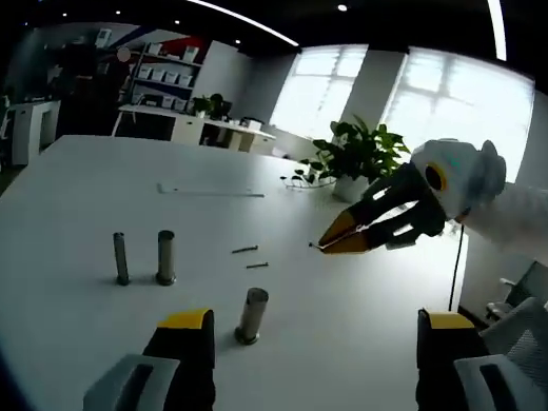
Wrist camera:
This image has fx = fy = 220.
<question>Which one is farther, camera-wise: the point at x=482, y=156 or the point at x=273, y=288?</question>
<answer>The point at x=273, y=288</answer>
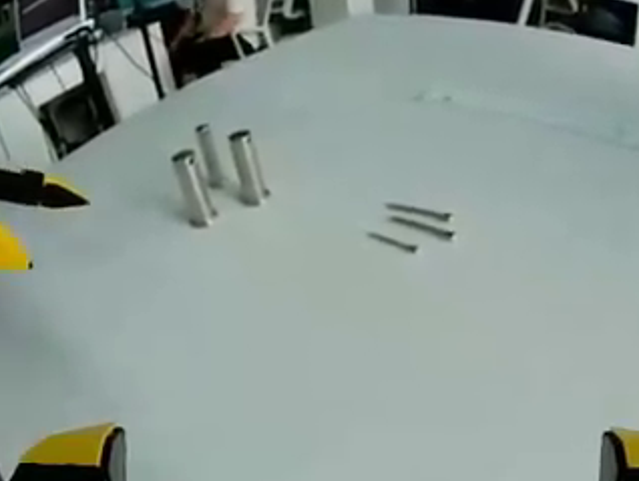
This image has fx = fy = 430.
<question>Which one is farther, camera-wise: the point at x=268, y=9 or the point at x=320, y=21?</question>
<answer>The point at x=320, y=21</answer>
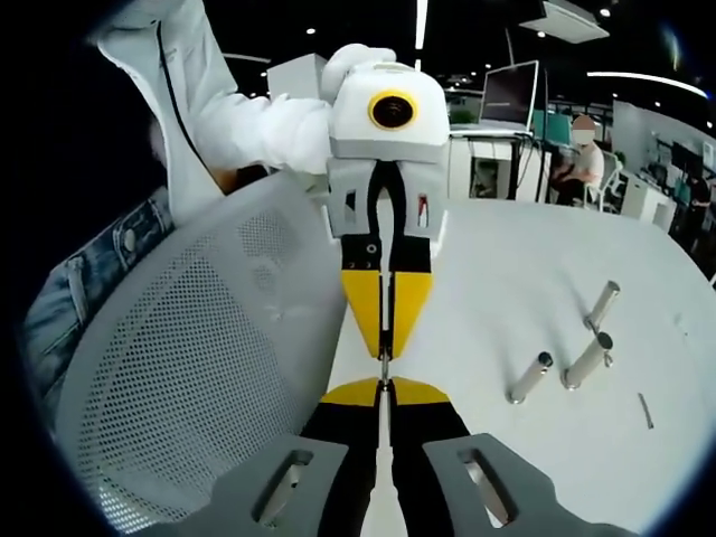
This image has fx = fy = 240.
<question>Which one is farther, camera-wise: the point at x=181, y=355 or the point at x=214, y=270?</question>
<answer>The point at x=214, y=270</answer>
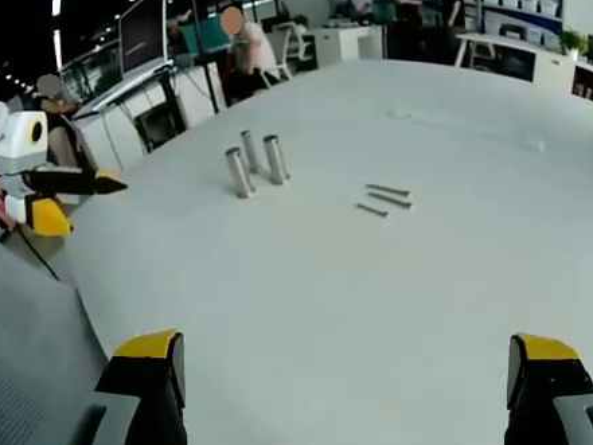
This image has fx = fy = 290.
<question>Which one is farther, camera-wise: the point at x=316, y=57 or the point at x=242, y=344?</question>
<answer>The point at x=316, y=57</answer>
